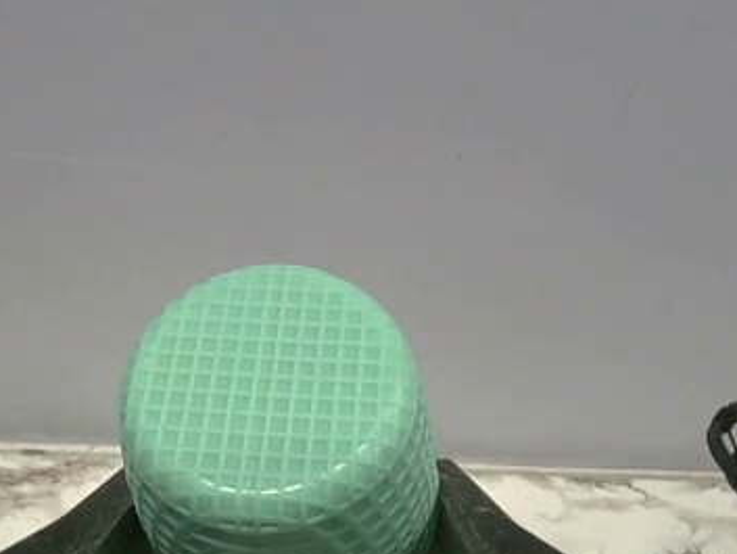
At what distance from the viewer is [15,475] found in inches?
22.22

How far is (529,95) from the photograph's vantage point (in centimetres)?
49.5

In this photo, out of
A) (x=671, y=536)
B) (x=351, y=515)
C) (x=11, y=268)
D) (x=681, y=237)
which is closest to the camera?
(x=351, y=515)

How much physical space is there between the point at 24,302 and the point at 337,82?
0.805ft

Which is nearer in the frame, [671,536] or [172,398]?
[172,398]

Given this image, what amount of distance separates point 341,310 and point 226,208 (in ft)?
1.339

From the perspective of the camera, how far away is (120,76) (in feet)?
1.457

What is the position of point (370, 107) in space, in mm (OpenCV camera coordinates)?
(1, -95, 482)

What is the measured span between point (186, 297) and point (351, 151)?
1.292 ft

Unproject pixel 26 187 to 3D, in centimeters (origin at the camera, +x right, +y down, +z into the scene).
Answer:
(-19.9, -5.2, 47.4)

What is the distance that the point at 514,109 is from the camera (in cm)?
49.9

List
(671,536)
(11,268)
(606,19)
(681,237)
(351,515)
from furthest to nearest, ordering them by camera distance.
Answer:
(671,536) → (681,237) → (11,268) → (606,19) → (351,515)

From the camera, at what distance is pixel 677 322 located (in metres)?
0.637

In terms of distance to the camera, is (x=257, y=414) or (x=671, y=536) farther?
(x=671, y=536)

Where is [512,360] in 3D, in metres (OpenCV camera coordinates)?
(0.110, 0.065, 0.632)

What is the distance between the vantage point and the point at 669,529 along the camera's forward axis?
2.237 feet

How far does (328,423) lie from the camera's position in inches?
3.85

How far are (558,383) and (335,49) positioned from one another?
0.336 meters

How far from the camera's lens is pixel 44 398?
0.576 meters

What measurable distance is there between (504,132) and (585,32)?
0.070m

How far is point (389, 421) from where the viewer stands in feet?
0.326

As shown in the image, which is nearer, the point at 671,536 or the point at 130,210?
the point at 130,210

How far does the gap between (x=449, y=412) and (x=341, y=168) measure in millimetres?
248
